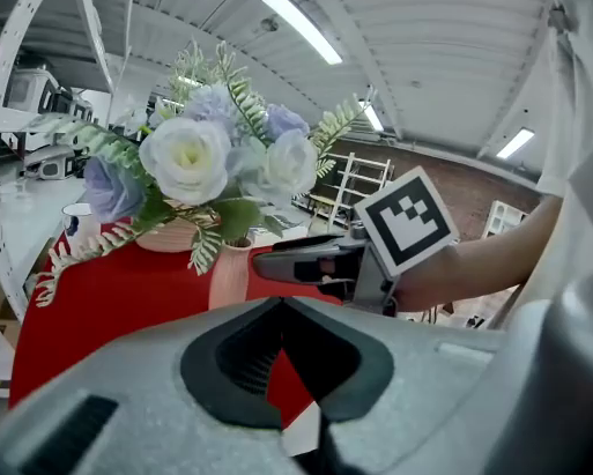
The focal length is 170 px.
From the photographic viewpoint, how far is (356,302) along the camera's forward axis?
0.475ft

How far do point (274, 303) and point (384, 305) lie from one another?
0.357 feet

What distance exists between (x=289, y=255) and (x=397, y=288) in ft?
0.34

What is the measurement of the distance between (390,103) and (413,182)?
151.58 inches

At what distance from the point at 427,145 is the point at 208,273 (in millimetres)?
5242

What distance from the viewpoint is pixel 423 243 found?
115mm

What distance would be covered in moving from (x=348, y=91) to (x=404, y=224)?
3.95 m

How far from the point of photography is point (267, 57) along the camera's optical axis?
2.06 meters

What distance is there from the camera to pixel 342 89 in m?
2.68

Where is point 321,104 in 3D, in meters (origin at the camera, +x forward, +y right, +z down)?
(3.599, 0.697, -3.266)

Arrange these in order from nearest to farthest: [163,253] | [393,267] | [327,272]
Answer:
[393,267]
[327,272]
[163,253]

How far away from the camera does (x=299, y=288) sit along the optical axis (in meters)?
0.40

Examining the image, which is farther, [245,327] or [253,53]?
[253,53]

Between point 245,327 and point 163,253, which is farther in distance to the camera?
point 163,253

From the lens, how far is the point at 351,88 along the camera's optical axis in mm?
2545

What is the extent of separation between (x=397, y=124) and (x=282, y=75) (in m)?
2.76

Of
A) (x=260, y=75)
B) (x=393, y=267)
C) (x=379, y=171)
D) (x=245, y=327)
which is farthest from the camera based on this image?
(x=379, y=171)

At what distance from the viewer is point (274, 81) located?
285.9cm

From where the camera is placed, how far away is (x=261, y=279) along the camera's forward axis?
386 mm

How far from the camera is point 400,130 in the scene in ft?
11.62

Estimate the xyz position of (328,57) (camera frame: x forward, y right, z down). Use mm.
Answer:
(1447, 447, -2132)

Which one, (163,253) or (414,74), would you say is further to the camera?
(414,74)

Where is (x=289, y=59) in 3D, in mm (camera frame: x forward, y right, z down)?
(2055, -52, -2964)
